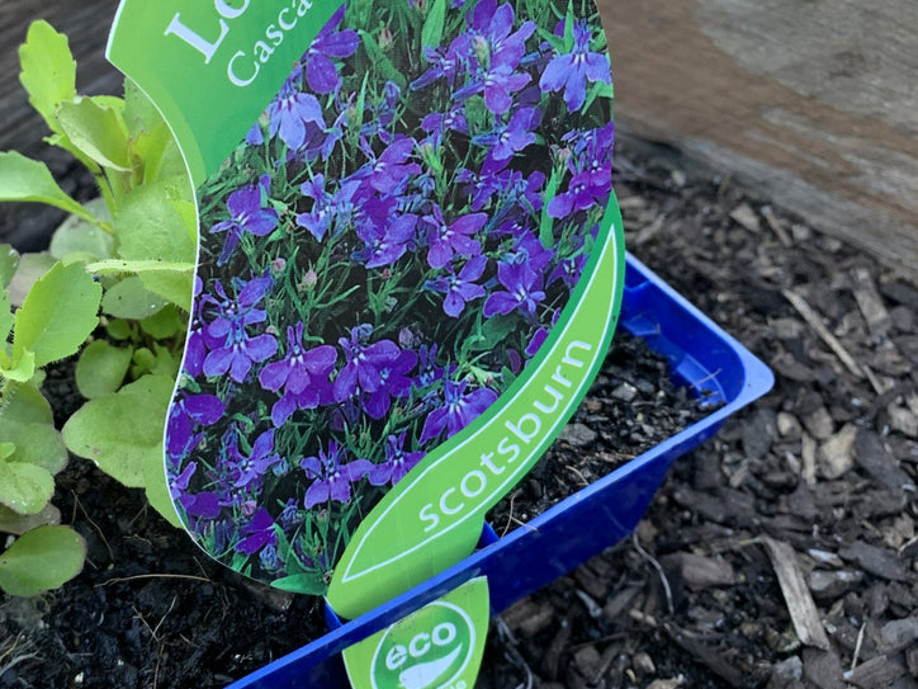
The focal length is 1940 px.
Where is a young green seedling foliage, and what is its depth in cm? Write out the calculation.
Pixel: (107, 260)
Endpoints: (50, 27), (175, 523)
Span in pixels = sqrt((175 - 50)**2 + (523 - 27)**2) = 512 px
Actual span ~ 7.3 cm
Distance = focal length * actual span / span in pixels = 1940 * 7.3 / 512 = 27.7 cm
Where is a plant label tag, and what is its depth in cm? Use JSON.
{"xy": [378, 201], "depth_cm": 25.7}
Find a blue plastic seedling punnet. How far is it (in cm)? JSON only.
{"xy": [321, 660], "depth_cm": 28.6}
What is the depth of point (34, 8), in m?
0.376
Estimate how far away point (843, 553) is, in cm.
32.9
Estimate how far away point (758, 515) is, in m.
0.337
